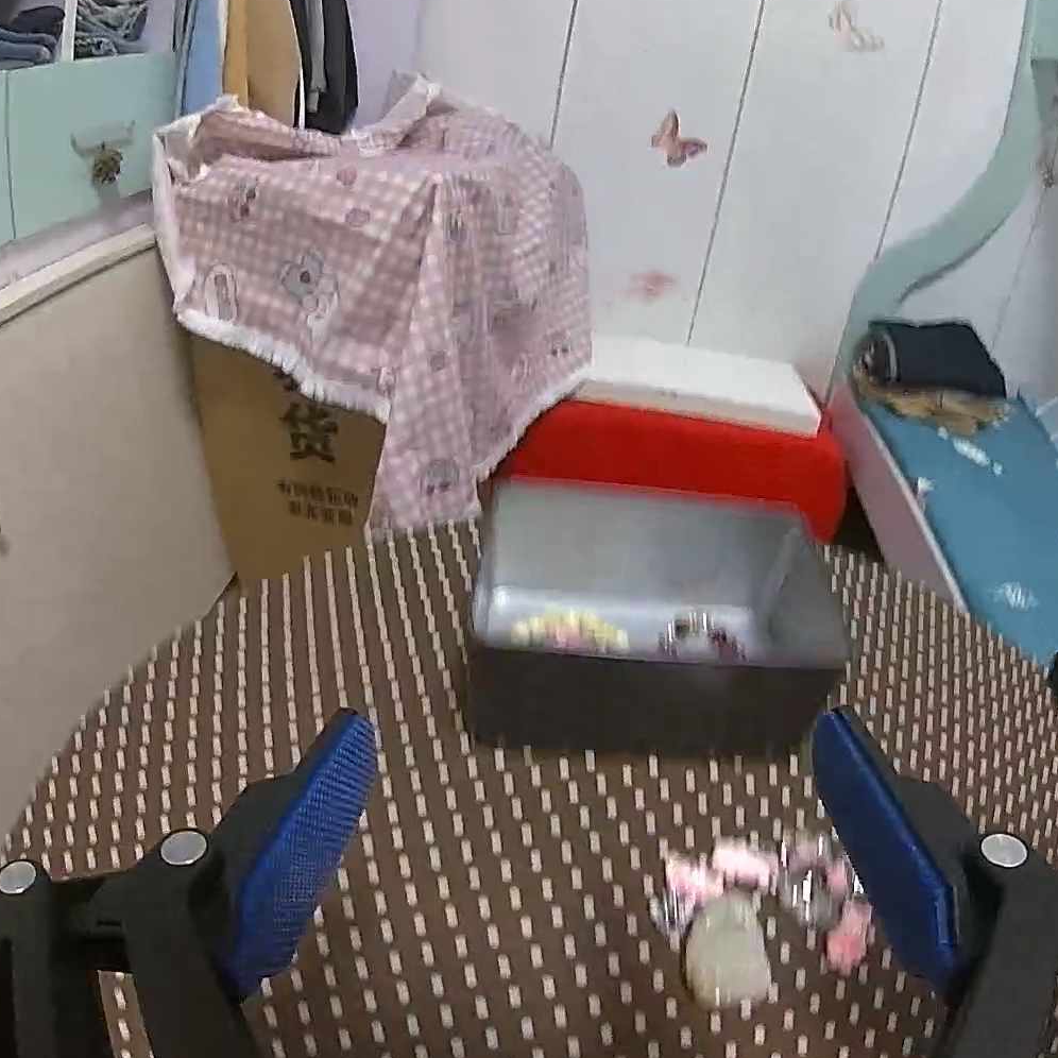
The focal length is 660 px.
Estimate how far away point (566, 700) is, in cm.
23.9
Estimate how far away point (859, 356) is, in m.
1.429
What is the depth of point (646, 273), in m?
1.475
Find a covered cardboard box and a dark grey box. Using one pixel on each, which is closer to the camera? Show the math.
Covered cardboard box: pixel (291, 466), depth ≈ 99.0 cm
Dark grey box: pixel (634, 557), depth ≈ 31.5 cm
Comparison: 31.5 < 99.0
Closer to the camera: dark grey box
